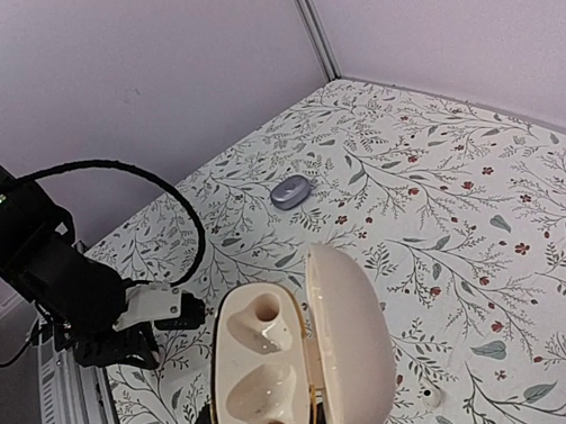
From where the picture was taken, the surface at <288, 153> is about 699 mm away.
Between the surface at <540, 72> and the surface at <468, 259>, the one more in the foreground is the surface at <468, 259>.
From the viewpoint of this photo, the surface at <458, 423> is 261 mm away.
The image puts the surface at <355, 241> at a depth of 468 mm.
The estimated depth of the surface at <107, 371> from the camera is 451 mm.
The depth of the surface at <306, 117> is 783 mm.
